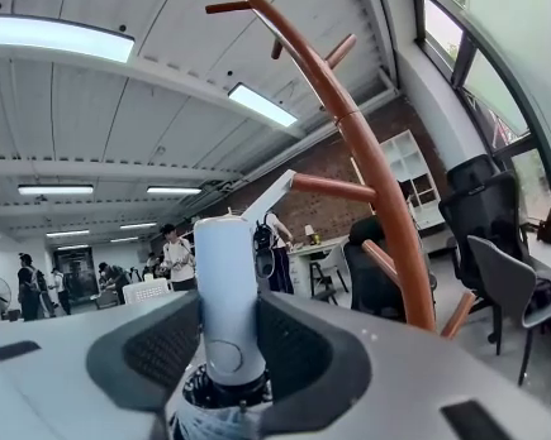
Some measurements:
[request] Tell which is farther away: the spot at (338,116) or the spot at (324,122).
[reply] The spot at (324,122).
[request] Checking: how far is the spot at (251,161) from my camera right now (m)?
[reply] 4.23 m.
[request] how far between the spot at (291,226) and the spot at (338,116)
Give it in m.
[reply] 3.97 m.
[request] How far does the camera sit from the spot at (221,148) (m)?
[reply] 3.24 m.
